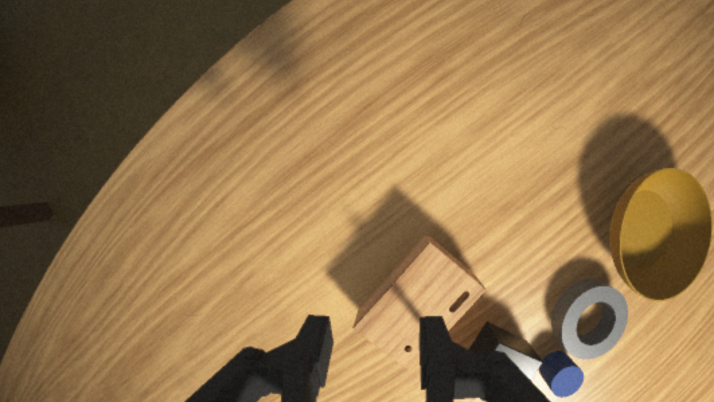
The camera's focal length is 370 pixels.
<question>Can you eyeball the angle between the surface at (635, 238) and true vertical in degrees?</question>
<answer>90 deg</answer>
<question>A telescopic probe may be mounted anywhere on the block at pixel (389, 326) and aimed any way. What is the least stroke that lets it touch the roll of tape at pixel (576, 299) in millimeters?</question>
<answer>64 millimeters</answer>
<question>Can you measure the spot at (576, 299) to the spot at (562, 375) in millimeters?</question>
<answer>54 millimeters</answer>
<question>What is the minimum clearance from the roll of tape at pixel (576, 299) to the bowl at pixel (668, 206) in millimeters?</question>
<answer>7 millimeters</answer>
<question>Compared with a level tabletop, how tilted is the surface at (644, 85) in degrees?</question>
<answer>0 deg</answer>
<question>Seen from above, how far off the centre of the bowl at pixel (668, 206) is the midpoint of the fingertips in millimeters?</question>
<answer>187 millimeters</answer>
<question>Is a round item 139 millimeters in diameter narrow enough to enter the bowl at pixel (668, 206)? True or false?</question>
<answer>false</answer>
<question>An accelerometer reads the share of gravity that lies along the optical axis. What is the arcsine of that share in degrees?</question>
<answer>83 deg</answer>
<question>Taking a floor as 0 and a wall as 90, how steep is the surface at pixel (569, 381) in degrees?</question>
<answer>0 deg</answer>
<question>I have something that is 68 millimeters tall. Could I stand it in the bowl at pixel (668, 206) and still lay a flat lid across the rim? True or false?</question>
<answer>false</answer>
